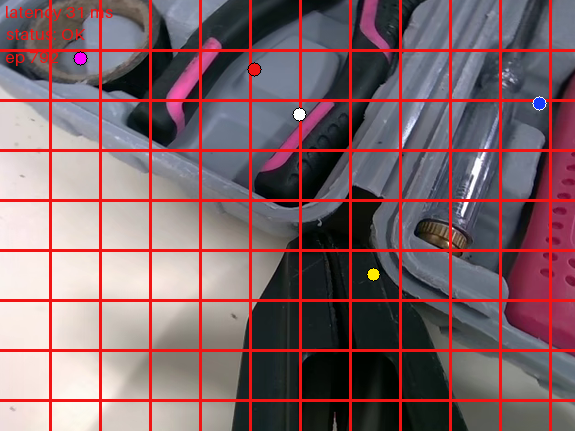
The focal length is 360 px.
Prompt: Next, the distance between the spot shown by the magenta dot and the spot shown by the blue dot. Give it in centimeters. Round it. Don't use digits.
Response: Fourteen centimetres

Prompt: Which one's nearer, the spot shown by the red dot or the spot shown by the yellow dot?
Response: The spot shown by the yellow dot

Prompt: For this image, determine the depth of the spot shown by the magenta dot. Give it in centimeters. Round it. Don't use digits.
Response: Eleven centimetres

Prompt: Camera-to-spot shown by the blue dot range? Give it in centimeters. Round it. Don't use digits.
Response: Eleven centimetres

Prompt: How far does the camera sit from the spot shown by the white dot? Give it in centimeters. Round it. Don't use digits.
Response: Eleven centimetres

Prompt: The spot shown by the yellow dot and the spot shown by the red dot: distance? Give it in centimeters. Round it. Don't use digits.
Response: Eight centimetres

